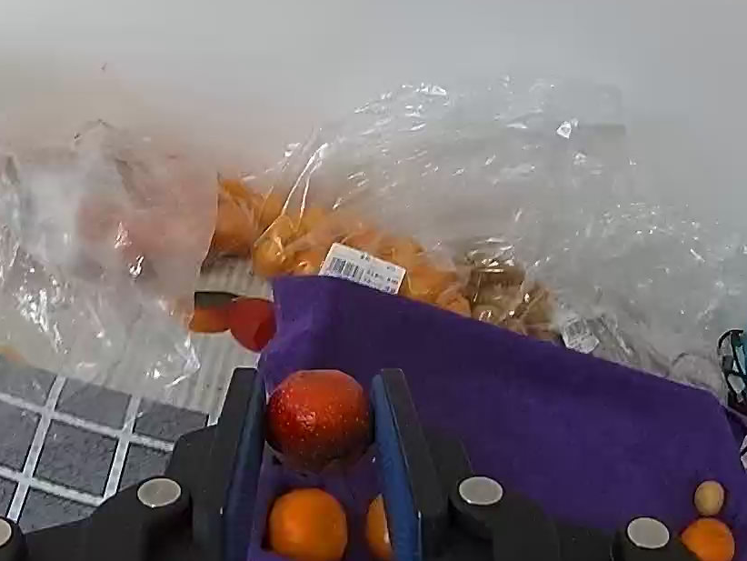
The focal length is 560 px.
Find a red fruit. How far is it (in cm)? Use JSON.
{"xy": [317, 414], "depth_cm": 10.8}
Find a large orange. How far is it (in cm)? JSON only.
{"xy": [307, 520], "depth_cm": 21.7}
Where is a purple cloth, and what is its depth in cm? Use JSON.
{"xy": [605, 443], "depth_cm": 33.2}
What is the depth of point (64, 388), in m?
0.267
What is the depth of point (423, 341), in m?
0.357
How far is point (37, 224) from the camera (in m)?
0.305
